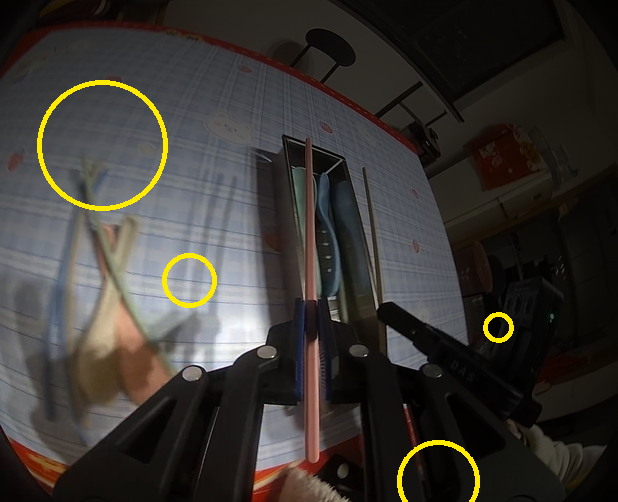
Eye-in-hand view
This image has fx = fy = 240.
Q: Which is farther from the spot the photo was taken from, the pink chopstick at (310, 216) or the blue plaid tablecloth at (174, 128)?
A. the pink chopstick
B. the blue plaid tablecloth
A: B
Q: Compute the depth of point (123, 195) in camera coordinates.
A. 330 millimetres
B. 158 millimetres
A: B
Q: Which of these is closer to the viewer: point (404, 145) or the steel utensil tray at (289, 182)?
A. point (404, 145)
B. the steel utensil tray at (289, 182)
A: B
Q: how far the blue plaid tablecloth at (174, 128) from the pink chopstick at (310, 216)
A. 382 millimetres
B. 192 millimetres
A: B
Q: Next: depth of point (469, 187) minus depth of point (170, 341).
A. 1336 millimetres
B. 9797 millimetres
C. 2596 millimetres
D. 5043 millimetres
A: A
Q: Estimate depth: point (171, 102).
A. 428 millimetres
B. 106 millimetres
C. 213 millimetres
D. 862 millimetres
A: C
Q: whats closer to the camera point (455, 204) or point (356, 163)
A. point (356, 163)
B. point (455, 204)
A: A
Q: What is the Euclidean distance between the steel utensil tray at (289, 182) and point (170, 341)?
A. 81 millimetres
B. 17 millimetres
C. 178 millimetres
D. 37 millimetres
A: C
